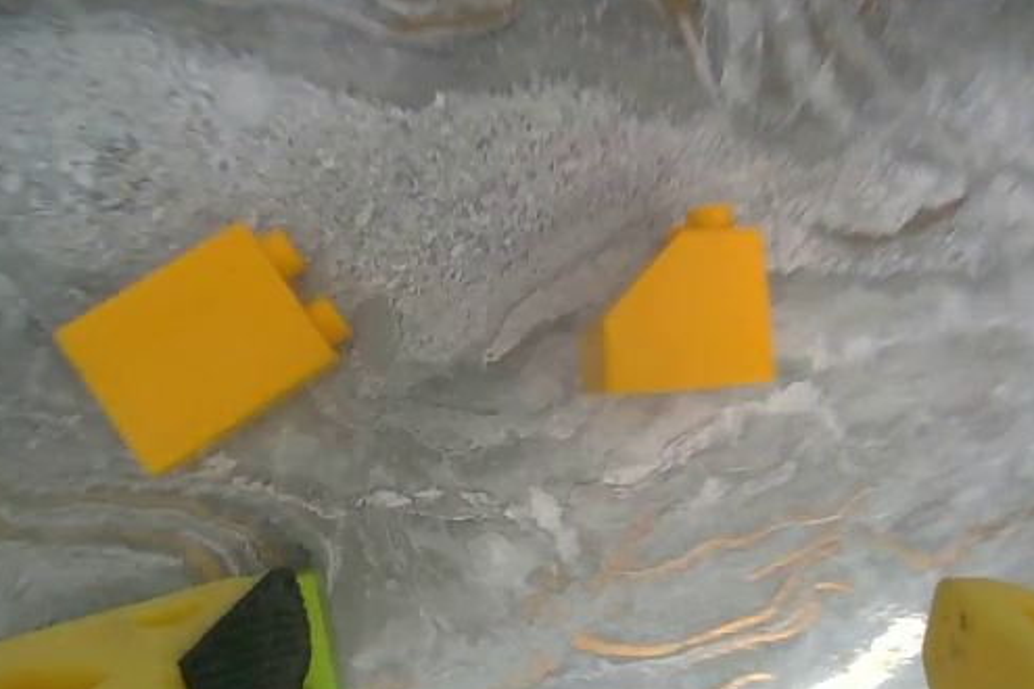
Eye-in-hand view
Prompt: Please work out how wide the orange sloped lego near [686, 310] is.
A: 3 cm B: 4 cm
Response: A

Prompt: Quick one: the orange sloped lego near [686, 310] or the table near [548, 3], which is farther out from the camera?
A: the orange sloped lego B: the table
Response: B

Prompt: From the camera, how far is the orange square lego near [193, 343]?
A: 10 cm B: 15 cm
Response: B

